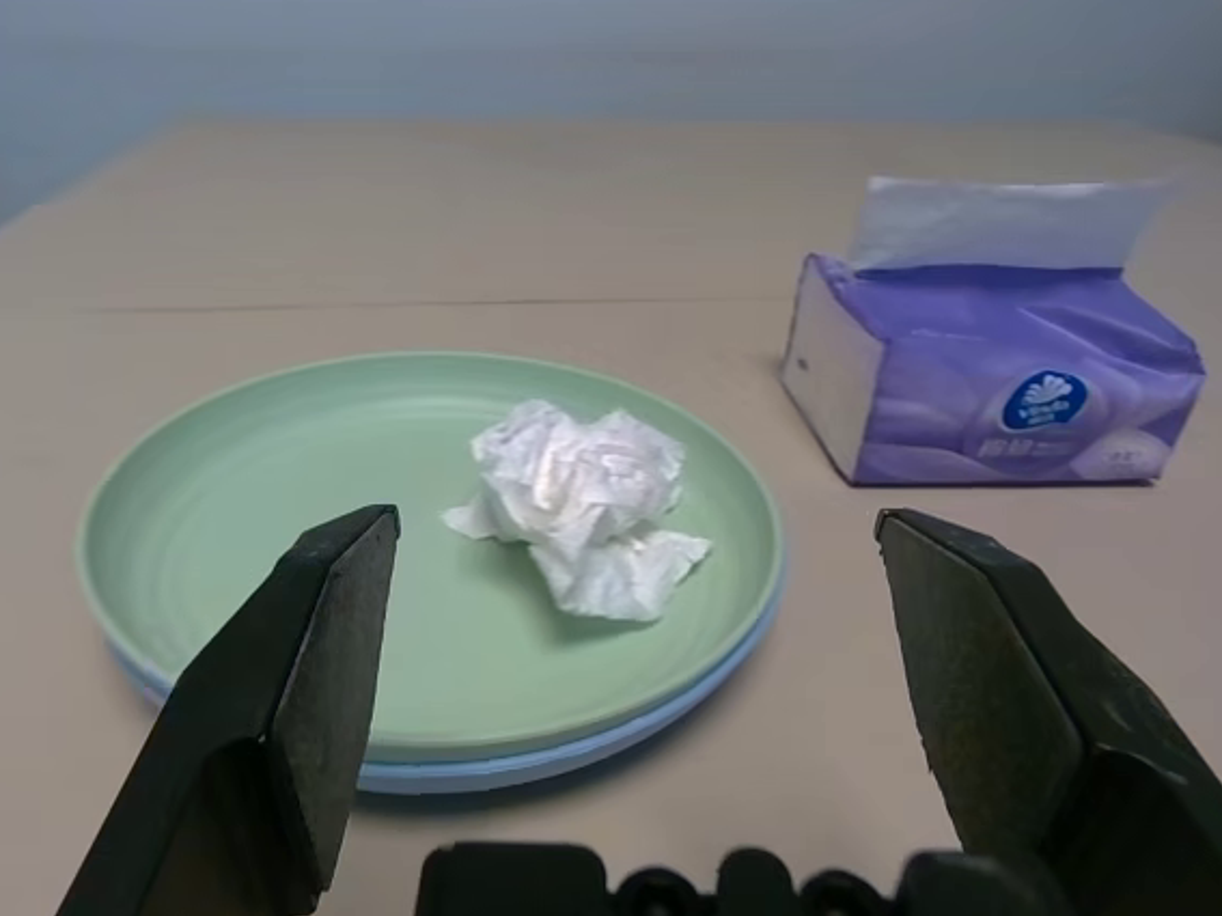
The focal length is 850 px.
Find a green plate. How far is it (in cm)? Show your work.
Location: (488, 673)
Edges: (78, 557), (781, 557)
Span in the image = 781 - 78 = 703 px
Actual span ≈ 17.7 cm
Distance from the camera = focal length × actual span / span in the image = 850 × 17.7 / 703 = 21.4 cm
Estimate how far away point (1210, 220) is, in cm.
65.6
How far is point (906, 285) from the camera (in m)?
0.302
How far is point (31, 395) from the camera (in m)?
0.357
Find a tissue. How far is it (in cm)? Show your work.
Location: (580, 490)
Edges: (489, 429), (685, 574)
Span in the image = √((685 - 489)² + (574 - 429)²) = 244 px
Actual span ≈ 6.7 cm
Distance from the camera = focal length × actual span / span in the image = 850 × 6.7 / 244 = 23.3 cm
